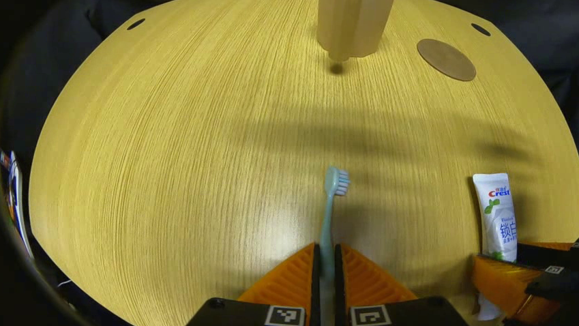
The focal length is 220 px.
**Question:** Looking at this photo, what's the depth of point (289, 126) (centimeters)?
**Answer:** Somewhere near 17.8 cm.

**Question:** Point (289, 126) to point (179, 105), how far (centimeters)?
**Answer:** 12.2 cm or so.

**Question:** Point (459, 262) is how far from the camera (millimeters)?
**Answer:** 119 mm.

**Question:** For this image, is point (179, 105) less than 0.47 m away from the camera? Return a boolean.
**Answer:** True

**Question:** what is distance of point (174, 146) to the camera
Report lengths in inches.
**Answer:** 7.1 in, roughly.

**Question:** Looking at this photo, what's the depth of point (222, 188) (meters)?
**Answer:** 0.162 m from the camera.

